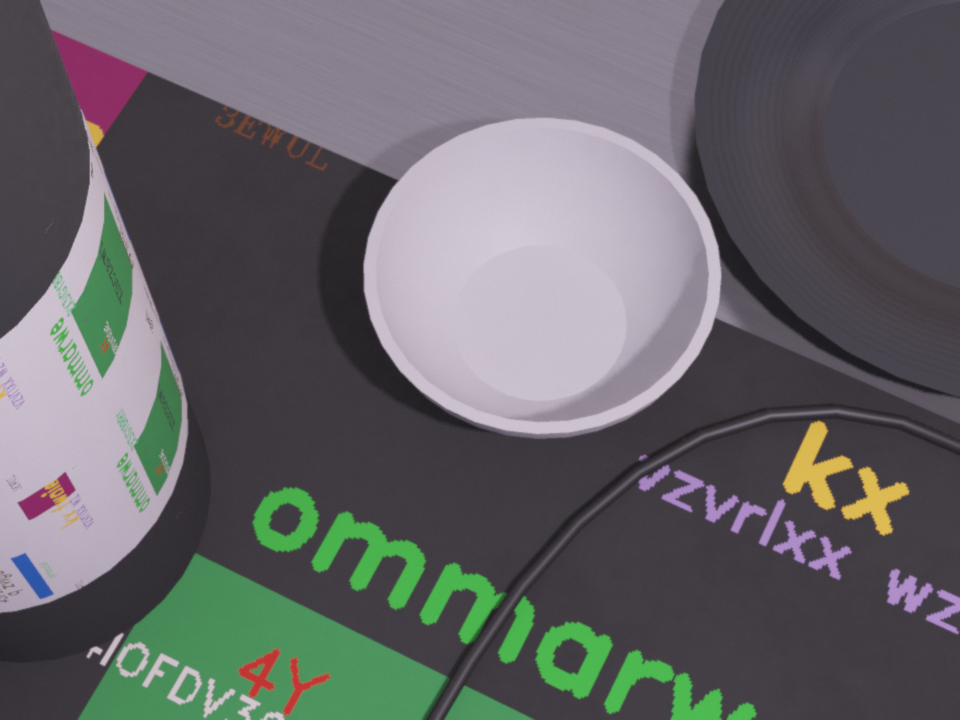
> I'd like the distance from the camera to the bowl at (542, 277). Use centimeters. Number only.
49.7
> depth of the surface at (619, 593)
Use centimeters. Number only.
46.4
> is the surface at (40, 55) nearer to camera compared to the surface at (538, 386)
Yes
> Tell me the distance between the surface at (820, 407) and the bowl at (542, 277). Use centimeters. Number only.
8.1
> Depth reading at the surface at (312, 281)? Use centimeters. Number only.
50.2
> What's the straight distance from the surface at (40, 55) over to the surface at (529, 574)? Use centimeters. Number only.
20.9
